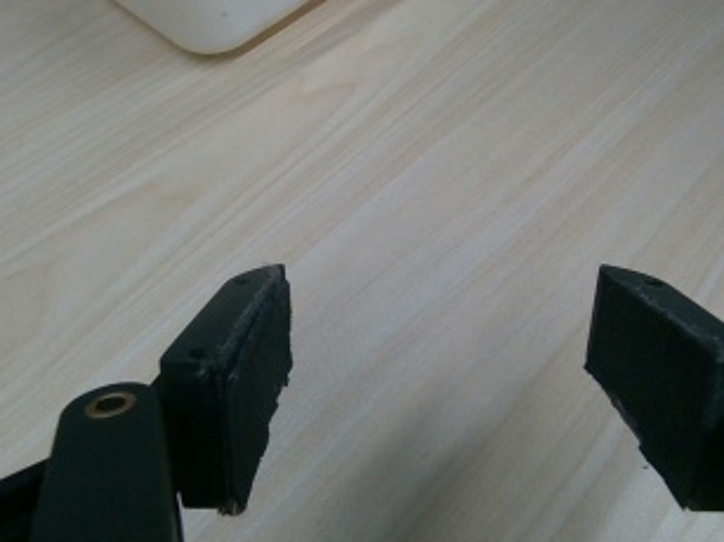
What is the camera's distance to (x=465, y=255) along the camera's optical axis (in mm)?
170

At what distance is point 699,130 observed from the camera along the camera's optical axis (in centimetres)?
18.5

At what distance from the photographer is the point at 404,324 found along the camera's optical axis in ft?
0.526

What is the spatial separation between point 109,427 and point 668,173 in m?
0.188

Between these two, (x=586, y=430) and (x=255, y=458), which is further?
(x=586, y=430)

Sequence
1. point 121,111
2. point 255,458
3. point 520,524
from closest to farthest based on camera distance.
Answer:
point 255,458 → point 520,524 → point 121,111

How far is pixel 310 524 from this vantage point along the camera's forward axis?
0.445 feet

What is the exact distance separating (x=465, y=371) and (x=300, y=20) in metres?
0.183

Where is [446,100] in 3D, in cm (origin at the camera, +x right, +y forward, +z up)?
(3.5, 20.6, 7.0)

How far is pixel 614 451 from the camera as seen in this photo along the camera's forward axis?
0.442 feet

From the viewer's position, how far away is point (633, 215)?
0.170 m

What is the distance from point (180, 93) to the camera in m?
0.224

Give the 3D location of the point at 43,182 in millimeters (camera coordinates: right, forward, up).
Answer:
(-123, 206, 34)

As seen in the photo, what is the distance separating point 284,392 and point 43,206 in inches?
4.85

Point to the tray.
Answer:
[213,10]

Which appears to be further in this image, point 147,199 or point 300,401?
point 147,199

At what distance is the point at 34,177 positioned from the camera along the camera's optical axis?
208 mm

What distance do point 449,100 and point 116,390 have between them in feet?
0.566
